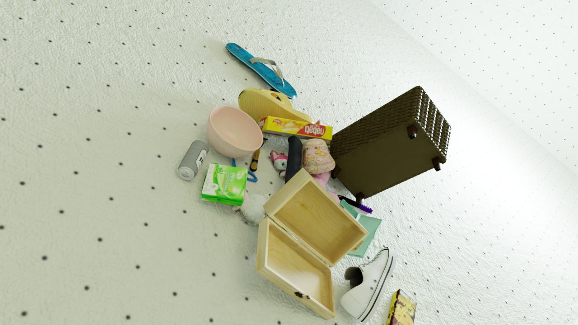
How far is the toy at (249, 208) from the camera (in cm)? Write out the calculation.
Edge pixels: (270, 194), (245, 222)
Physical span across the line of sight ≈ 8.9 cm
Span in the image = √((270 - 245)² + (222 - 194)²) = 38 px
Focal length ≈ 410 px
Depth = focal length × physical span / span in the image = 410 × 8.9 / 38 = 96.0 cm
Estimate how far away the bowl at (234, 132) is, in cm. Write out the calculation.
Edge pixels: (206, 132), (262, 132)
Physical span across the line of sight ≈ 14.2 cm
Span in the image = 262 - 206 = 56 px
Depth = focal length × physical span / span in the image = 410 × 14.2 / 56 = 104.0 cm
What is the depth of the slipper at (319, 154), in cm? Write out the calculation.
Edge pixels: (318, 138), (318, 173)
Physical span across the line of sight ≈ 10.0 cm
Span in the image = 173 - 138 = 35 px
Depth = focal length × physical span / span in the image = 410 × 10.0 / 35 = 117.1 cm
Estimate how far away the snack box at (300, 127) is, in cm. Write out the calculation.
Edge pixels: (258, 123), (332, 133)
Physical span across the line of sight ≈ 21.3 cm
Span in the image = √((332 - 258)² + (133 - 123)²) = 75 px
Depth = focal length × physical span / span in the image = 410 × 21.3 / 75 = 116.4 cm
